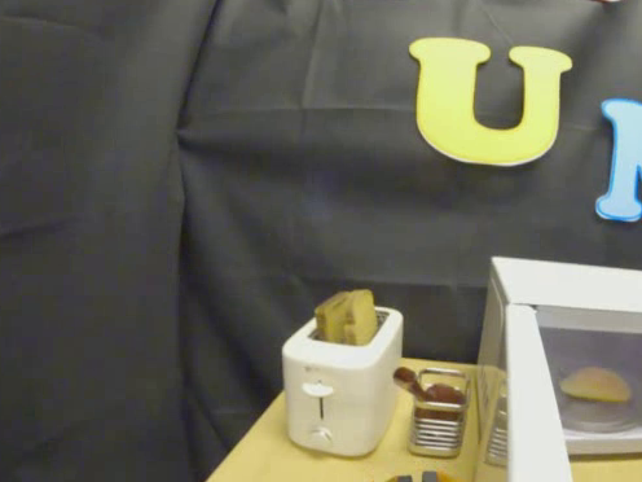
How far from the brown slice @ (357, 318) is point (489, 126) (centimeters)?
Estimated: 54.5 cm.
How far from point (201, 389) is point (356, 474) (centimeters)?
Estimated: 64.9 cm.
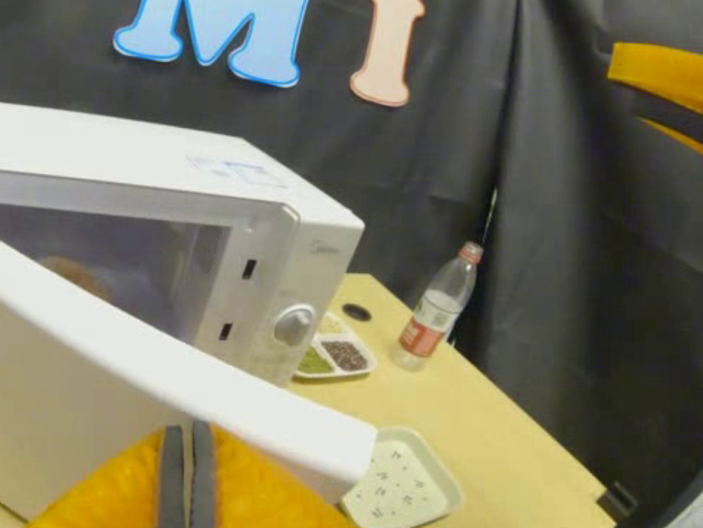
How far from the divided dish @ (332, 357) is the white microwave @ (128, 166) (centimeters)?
Estimated: 45.5 cm.
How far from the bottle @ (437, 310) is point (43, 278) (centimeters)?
Estimated: 61.1 cm.
